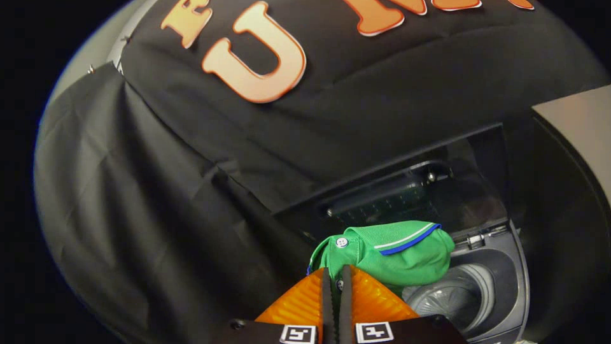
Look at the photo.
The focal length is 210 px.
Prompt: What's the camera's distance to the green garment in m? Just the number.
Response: 0.133

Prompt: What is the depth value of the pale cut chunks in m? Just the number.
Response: No pale cut chunks in view.

